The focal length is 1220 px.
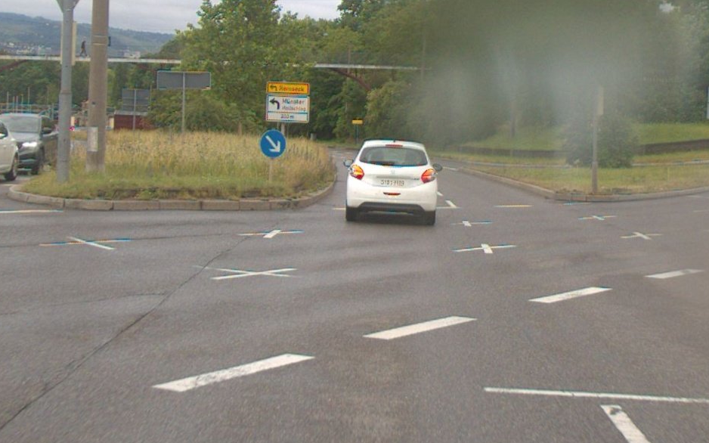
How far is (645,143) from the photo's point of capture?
6984cm

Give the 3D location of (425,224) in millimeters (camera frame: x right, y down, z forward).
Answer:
(1288, 62, 22253)

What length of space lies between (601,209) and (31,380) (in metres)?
24.6

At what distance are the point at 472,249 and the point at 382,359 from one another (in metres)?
9.25

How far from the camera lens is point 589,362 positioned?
863 centimetres

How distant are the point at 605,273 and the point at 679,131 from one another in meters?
59.1

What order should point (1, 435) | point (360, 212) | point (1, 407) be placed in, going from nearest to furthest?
point (1, 435)
point (1, 407)
point (360, 212)

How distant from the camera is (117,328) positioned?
9679 millimetres

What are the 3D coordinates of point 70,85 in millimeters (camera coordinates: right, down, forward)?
(-5296, -2417, 22949)

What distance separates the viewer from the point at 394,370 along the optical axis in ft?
27.2

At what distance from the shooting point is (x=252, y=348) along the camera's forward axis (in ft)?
29.5

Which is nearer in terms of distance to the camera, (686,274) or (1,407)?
(1,407)

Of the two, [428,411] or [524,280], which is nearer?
[428,411]

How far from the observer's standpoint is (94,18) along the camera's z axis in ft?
84.8

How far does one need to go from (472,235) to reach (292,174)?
28.7 ft

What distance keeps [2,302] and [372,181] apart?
11.3 m

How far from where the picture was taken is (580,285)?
13.5 m

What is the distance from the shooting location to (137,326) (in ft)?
32.4

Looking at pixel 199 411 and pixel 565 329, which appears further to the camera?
pixel 565 329

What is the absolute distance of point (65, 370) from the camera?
803 centimetres

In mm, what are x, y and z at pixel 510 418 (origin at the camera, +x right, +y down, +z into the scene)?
(864, 1030, 6784)

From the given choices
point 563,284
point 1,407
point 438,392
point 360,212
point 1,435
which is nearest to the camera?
point 1,435

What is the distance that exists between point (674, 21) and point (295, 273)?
6845 cm
